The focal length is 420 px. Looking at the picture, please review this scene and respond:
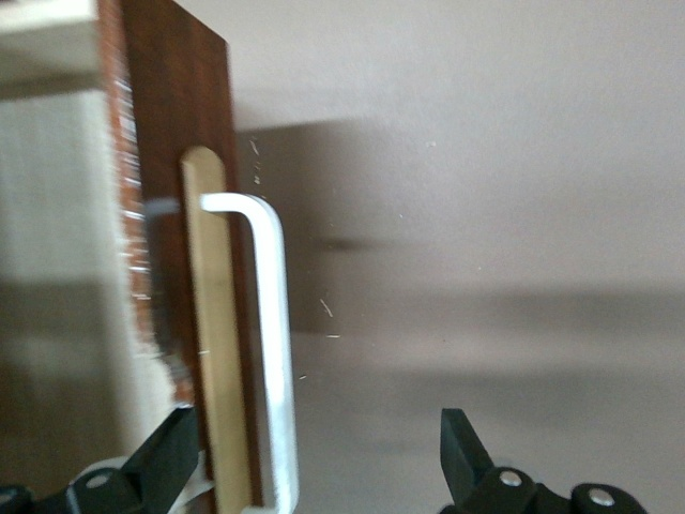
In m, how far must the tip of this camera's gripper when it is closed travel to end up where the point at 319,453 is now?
0.225

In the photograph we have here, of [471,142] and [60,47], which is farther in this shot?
[471,142]

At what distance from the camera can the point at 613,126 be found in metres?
0.266

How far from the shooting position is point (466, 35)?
0.281 m

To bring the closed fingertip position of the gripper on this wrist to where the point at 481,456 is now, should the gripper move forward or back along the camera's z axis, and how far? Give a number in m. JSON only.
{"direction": "back", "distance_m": 0.049}

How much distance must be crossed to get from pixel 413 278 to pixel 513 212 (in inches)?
3.36

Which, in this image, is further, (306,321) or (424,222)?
(306,321)

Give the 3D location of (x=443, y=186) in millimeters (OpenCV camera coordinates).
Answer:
(71, -54, 300)

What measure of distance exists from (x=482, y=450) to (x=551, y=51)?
10.28 inches

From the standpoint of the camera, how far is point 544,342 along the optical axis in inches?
11.75

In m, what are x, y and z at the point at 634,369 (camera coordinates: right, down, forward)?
(0.200, 0.075, 0.285)

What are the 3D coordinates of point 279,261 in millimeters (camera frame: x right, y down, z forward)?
(-28, 0, 180)

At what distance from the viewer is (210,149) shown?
0.186 metres

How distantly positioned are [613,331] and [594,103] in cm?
15.4

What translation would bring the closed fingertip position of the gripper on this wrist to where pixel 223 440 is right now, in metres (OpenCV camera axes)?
(-0.045, 0.018, 0.021)

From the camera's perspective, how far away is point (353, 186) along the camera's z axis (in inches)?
12.50

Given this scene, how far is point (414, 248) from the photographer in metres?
0.313

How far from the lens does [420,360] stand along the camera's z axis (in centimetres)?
32.5

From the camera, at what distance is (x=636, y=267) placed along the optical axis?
275 millimetres

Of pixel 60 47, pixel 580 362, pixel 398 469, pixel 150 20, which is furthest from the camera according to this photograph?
pixel 398 469

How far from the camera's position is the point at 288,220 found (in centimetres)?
33.6

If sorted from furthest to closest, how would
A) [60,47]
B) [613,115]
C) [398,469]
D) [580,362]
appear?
[398,469] > [580,362] > [613,115] > [60,47]

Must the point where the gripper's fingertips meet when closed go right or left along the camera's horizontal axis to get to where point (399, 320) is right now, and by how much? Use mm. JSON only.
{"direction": "right", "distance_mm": 52}

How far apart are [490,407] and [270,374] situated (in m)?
0.204

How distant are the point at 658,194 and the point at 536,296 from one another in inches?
3.90

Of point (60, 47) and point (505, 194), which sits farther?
point (505, 194)

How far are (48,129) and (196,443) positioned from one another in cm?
18.8
